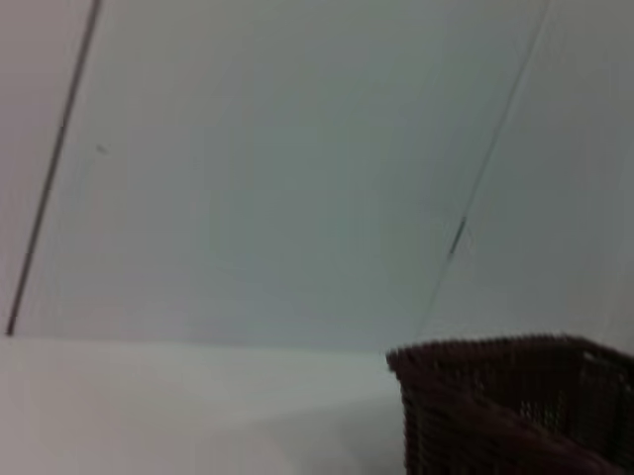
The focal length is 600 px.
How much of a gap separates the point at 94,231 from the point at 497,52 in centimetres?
37.1

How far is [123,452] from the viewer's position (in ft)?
1.21

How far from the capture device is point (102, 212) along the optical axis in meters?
0.42

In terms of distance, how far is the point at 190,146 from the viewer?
1.406ft

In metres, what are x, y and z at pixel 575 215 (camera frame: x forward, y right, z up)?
(0.701, 0.305, 0.029)

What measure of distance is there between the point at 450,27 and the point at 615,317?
541 mm

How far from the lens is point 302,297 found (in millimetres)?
545

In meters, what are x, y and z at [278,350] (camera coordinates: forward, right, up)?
(0.559, -0.029, -0.103)

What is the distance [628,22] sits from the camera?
23.97 inches

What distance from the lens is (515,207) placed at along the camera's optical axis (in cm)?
64.1

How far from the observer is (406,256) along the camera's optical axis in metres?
0.59

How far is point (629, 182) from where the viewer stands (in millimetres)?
728

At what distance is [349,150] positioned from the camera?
1.640 ft

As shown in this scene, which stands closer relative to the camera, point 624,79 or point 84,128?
point 84,128

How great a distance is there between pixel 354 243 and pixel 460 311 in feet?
0.63

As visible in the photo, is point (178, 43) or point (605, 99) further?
point (605, 99)

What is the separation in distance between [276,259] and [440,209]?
0.581ft

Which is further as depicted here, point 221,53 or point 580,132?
point 580,132

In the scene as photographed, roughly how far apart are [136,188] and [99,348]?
0.13 m

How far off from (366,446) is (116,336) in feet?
0.70

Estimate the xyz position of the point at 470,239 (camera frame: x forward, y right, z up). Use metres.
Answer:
(0.626, 0.165, 0.000)
